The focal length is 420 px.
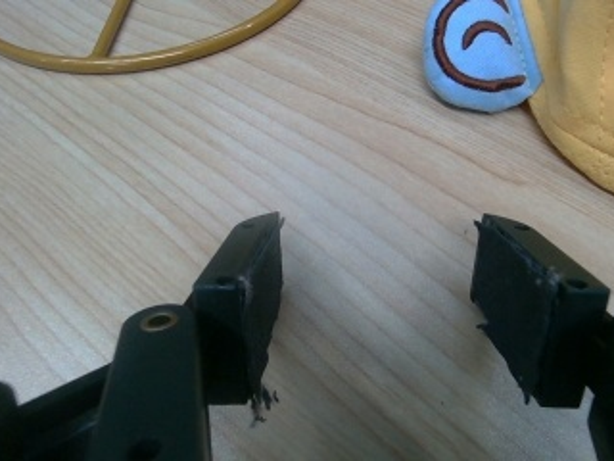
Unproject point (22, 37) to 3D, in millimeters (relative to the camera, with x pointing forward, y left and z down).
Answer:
(173, 112, -77)

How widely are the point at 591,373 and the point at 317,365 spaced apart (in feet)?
0.19

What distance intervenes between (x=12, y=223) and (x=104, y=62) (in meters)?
0.07

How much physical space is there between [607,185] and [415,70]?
2.98 inches

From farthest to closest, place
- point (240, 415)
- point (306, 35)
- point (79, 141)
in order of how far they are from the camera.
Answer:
1. point (306, 35)
2. point (79, 141)
3. point (240, 415)

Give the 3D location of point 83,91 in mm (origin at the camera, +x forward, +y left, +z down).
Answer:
(155, 80, -50)

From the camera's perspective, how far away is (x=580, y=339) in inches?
2.57

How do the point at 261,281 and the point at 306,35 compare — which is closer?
the point at 261,281

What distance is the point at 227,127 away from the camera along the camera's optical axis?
0.14 m

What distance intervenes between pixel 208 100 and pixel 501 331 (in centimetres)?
12.0

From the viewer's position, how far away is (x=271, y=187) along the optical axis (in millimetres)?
129

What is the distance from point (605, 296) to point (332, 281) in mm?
64

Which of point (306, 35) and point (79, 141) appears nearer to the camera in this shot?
point (79, 141)

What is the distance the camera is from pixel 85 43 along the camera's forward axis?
16.9 cm

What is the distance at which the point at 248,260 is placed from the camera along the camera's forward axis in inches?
2.99

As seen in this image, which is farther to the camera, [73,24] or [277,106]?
[73,24]

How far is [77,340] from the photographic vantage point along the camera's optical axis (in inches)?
4.29

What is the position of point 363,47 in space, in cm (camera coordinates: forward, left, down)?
(16.0, -2.2, -7.1)

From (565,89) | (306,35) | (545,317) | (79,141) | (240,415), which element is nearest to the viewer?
(545,317)

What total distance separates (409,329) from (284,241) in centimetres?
4.2

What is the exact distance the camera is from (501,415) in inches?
3.65

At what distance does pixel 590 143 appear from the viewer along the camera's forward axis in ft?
0.39

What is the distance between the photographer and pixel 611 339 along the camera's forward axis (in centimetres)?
6.2
